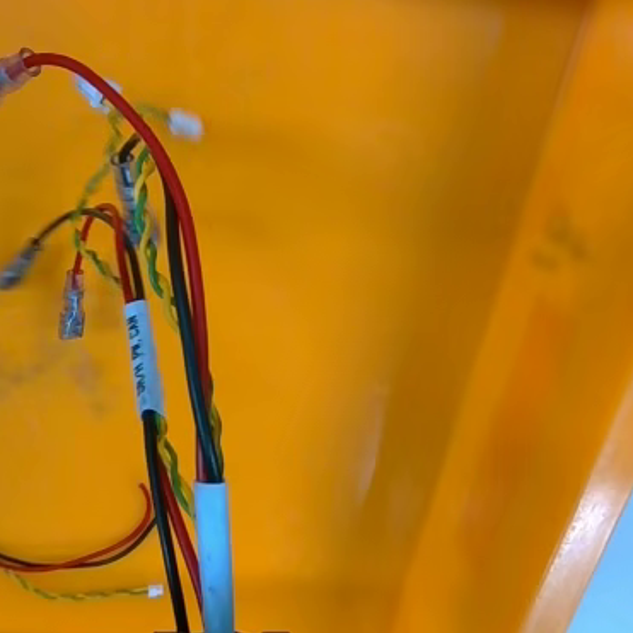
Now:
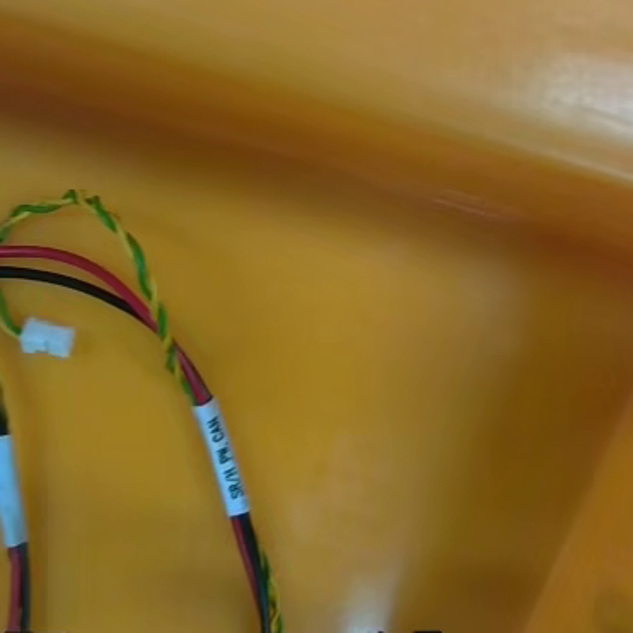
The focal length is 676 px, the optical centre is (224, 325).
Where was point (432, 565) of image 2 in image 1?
[439, 222]
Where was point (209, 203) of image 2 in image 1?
out of view
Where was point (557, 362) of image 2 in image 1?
[511, 62]
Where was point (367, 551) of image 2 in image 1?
[394, 217]
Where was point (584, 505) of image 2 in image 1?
[539, 166]
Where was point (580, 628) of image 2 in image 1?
[540, 244]
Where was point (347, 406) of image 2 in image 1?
[371, 111]
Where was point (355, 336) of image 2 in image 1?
[373, 59]
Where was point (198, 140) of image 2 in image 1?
out of view
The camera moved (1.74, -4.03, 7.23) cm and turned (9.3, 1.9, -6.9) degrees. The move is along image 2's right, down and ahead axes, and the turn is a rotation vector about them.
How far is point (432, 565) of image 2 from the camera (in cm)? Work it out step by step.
Match in image 1: (439, 222)
Lens distortion: small
Corrected for the turn = (439, 222) rotated by (-9.3, -1.9, 6.9) degrees = (417, 357)
Disparity in y = 357 - 565 = -208 px
Pixels from centre = 357 - 325 = 32 px
Depth = (focal length * move down - pixels from centre * move ahead) / disparity = (676 * (-4.03) - 32 * 7.23) / (-208) = (-2724.28 - 231.36) / (-208) = -2955.64 / (-208) = 14.2 cm
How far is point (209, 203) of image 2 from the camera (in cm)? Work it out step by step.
Match in image 1: out of view, so can't triangulate
Depth by eye ~ 11.9 cm
